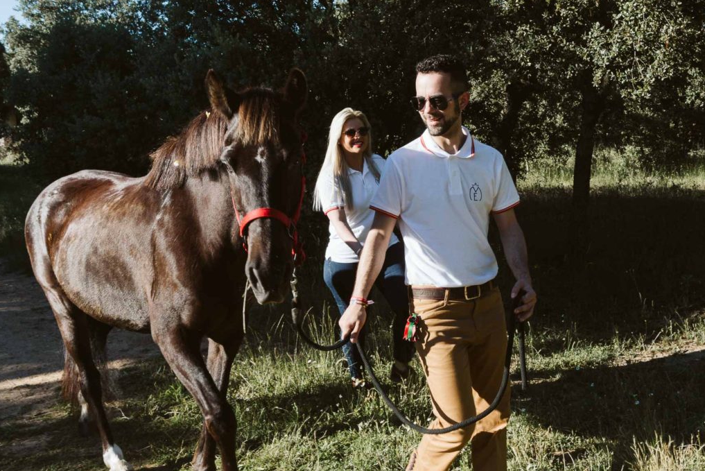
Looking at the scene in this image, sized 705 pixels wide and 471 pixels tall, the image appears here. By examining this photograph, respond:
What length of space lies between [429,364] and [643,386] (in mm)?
2532

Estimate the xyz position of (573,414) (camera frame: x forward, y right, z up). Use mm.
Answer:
(3923, 1492, -1207)

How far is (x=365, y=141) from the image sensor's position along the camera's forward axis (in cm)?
418

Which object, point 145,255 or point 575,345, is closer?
point 145,255

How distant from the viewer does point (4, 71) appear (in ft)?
43.3

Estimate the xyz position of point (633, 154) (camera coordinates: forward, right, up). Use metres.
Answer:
(14.53, 7.02, 2.03)

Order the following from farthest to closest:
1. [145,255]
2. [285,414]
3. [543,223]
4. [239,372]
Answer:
[543,223], [239,372], [285,414], [145,255]

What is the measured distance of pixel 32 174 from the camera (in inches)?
411

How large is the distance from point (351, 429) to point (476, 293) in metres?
1.78

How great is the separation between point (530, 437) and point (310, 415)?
149 cm

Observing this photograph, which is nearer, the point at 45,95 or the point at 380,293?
the point at 380,293

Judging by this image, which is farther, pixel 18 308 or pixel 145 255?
pixel 18 308

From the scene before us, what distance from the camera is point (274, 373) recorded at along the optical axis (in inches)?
184

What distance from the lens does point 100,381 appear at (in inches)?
173

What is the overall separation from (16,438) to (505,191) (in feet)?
12.9

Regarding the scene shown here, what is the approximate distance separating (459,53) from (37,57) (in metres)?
7.52

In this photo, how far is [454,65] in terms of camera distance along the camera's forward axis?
8.20 feet

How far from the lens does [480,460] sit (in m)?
2.61

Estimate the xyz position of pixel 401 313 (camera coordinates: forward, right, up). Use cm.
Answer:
(417, 35, -56)

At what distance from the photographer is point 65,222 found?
4116 millimetres

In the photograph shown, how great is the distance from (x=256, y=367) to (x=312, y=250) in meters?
3.18

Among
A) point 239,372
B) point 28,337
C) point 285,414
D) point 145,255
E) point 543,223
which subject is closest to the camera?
point 145,255

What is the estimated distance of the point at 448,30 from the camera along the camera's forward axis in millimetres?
7497
